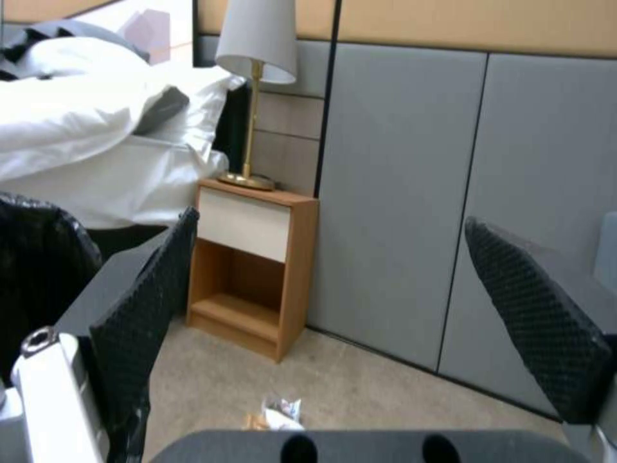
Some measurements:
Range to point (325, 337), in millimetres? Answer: About 1274 millimetres
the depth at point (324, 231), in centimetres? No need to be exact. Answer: About 126 centimetres
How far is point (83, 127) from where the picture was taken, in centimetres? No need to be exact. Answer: About 71 centimetres
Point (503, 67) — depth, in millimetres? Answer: About 1022 millimetres
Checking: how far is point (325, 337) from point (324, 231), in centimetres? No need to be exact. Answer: About 32 centimetres
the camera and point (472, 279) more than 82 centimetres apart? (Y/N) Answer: Y
